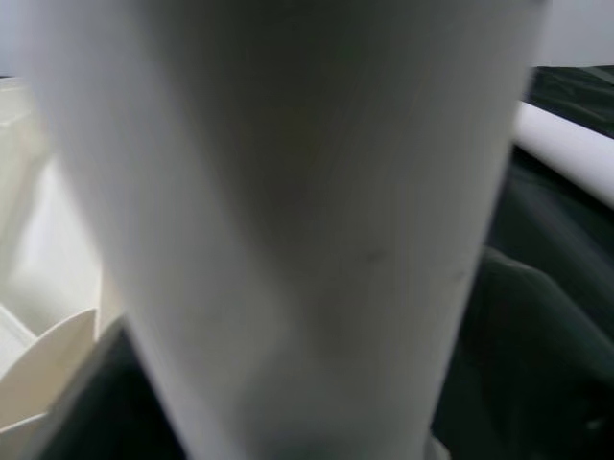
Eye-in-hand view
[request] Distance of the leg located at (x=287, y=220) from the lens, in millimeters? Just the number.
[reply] 67
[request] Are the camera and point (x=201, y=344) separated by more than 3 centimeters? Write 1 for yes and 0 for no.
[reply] 1
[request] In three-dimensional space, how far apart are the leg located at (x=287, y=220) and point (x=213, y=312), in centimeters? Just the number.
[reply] 2.1
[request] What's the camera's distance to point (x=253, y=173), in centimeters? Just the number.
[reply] 6.6
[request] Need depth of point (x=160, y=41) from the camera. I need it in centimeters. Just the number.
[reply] 8.1
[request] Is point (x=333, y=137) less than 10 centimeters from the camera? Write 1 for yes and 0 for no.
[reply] 1
